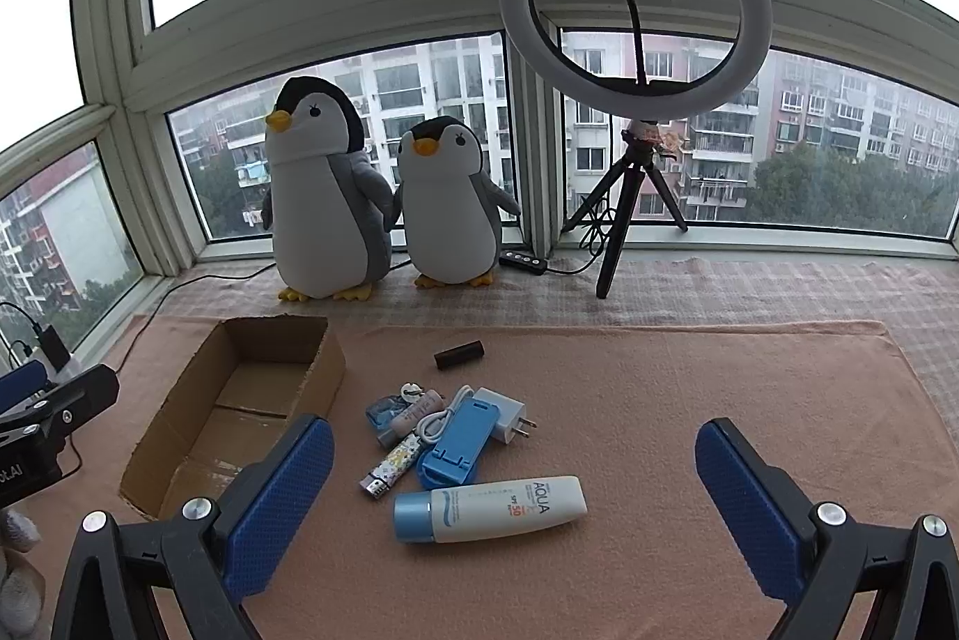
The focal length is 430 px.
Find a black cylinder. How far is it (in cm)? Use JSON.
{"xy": [460, 354], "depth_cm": 44.3}
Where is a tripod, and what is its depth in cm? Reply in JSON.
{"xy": [639, 154], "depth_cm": 46.7}
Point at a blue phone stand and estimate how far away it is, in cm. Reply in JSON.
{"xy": [455, 441], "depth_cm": 34.2}
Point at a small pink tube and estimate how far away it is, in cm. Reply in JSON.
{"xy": [414, 413], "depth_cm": 37.4}
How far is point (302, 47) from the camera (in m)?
0.454
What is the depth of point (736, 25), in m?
0.394
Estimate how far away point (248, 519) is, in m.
0.063
